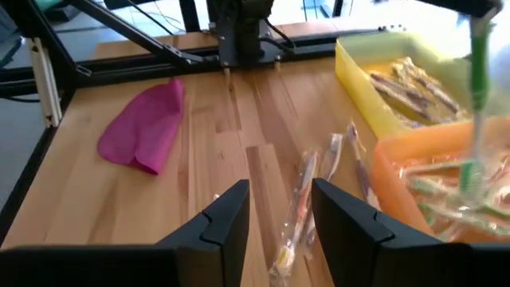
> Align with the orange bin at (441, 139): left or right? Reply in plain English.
To line up with the orange bin, the gripper must shift right.
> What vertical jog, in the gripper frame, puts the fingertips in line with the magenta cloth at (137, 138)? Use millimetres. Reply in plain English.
The up/down offset of the magenta cloth at (137, 138) from the tool axis, in the tool frame, is 83 mm down.
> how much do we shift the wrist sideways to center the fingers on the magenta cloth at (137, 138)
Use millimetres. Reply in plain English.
Measured left/right from the fingertips, the magenta cloth sits 211 mm left.
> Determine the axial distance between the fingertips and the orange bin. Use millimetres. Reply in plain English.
Only counting the approach direction, the orange bin is forward of the fingertip plane by 232 mm.
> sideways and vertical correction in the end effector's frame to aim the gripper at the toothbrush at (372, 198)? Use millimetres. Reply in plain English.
Aligning the claw with the toothbrush at (372, 198) in the end effector's frame takes 135 mm right and 129 mm down.
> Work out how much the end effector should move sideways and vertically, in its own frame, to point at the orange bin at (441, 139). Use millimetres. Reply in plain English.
The in-plane displacement from the gripper axis to the orange bin at (441, 139) amounts to 236 mm right and 62 mm down.
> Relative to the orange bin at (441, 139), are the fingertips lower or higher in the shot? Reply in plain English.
The fingertips are lower in the shot.
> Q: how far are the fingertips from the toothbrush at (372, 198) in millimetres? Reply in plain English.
Straight-line range from the fingertips to the toothbrush at (372, 198): 268 mm.
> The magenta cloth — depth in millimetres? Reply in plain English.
The range from the camera to the magenta cloth is 417 mm.
